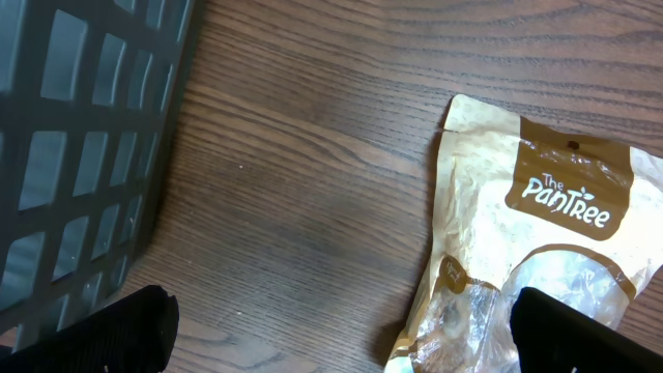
[request] Please report how much more distance separates the camera from the surface at x=173, y=236 than from the surface at x=166, y=106.
[A] 3.2 in
[B] 1.6 in
[C] 1.1 in
[D] 2.2 in
[reply] D
[request] Give the depth of the surface at x=587, y=24 relative to the camera.
[A] 12.0 in
[B] 8.1 in
[C] 5.5 in
[reply] B
[request] depth of the surface at x=522, y=83
[A] 8.4 in
[B] 17.2 in
[C] 2.0 in
[D] 4.0 in
[reply] A
[request] Please report the distance between the lens and the surface at x=128, y=200.
[A] 17.0 in
[B] 4.3 in
[C] 10.7 in
[D] 6.8 in
[reply] D
